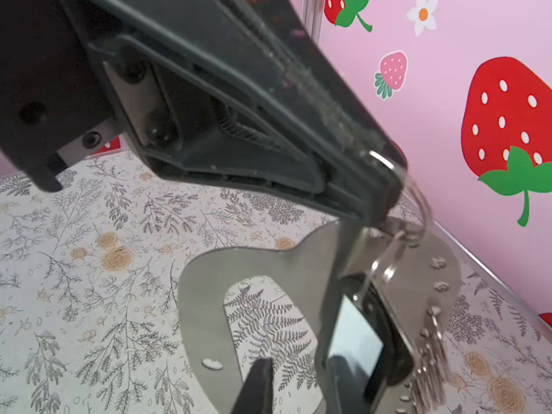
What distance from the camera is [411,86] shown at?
635 mm

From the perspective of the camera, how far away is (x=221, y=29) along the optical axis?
73 millimetres

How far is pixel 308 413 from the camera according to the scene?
1.398 feet

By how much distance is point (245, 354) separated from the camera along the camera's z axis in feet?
1.534

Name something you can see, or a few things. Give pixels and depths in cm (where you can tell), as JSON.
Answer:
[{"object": "small black-rimmed key tag", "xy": [358, 341]}, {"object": "floral-printed table", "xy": [32, 333], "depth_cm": 47.5}]

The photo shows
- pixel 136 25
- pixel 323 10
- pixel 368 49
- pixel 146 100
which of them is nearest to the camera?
pixel 136 25

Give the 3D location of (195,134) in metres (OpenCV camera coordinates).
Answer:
(-0.024, -0.021, 0.111)

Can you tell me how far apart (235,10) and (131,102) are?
0.129ft

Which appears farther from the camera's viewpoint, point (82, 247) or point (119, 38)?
point (82, 247)

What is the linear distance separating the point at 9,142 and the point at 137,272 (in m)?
0.470

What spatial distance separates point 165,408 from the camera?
0.425m

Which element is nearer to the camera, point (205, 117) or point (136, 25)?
point (136, 25)

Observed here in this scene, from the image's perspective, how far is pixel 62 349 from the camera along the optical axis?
0.464 m

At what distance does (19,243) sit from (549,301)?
0.763 metres

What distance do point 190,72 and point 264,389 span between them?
65 mm

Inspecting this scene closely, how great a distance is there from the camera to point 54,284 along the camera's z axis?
521mm

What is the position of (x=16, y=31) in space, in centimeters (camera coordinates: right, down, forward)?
(-5.5, -3.5, 8.0)

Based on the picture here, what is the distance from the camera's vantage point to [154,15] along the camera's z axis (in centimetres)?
7.2
